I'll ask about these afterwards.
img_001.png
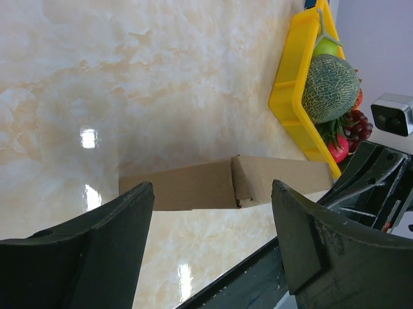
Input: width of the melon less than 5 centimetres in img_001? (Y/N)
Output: N
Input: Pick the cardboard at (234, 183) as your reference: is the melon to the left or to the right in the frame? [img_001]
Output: right
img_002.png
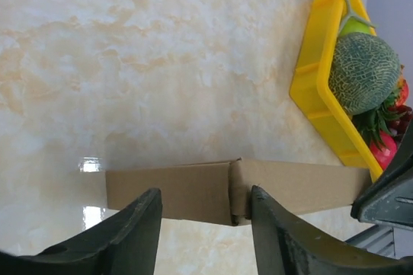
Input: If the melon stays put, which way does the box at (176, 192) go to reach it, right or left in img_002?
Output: right
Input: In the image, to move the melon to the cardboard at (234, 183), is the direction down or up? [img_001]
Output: down
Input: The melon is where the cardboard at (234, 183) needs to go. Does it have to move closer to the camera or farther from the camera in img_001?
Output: farther
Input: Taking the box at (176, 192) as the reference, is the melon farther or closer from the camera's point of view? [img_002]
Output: farther
